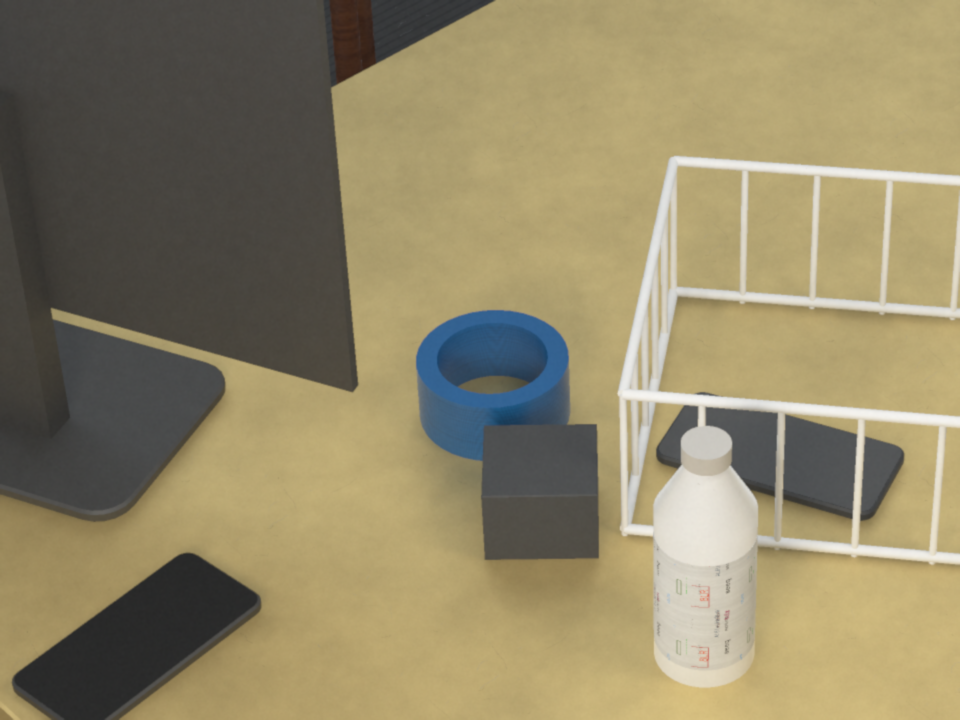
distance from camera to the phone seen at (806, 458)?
1.91m
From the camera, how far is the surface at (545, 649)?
1.79m
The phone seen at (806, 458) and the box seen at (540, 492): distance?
0.20m
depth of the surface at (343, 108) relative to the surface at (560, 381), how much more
0.34m
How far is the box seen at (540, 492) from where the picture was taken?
1.82m
